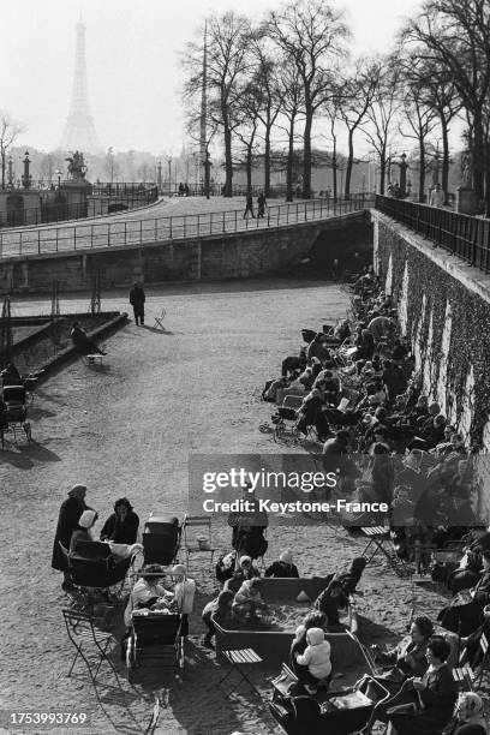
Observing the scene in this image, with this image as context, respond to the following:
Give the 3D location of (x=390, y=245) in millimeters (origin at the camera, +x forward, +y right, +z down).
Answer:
(36344, 4484, -3745)

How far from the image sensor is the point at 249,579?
1132cm

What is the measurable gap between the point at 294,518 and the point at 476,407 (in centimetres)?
301

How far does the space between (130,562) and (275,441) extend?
24.0 feet

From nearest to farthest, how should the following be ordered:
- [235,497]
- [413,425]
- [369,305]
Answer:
[235,497] < [413,425] < [369,305]

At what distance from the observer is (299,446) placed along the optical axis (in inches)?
739

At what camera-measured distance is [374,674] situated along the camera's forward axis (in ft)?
32.3

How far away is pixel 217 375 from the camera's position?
83.3 feet

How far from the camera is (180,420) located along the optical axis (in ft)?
68.0

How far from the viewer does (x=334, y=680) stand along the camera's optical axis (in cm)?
1018

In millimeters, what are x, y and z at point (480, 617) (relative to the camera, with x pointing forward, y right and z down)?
(10336, 2062, 2188)

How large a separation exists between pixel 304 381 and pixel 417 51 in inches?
1040

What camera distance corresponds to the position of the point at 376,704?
354 inches

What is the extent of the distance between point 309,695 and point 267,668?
173cm

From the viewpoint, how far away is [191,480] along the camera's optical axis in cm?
1669

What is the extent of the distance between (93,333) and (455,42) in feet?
51.8

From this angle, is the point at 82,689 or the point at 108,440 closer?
the point at 82,689

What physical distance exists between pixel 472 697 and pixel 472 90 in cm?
2921

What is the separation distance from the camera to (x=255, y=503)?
13039mm

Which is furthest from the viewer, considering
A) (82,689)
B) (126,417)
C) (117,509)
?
(126,417)

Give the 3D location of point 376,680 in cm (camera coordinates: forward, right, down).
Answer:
(929, 103, 246)

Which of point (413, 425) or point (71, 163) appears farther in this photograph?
point (71, 163)

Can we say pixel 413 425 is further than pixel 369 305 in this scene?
No
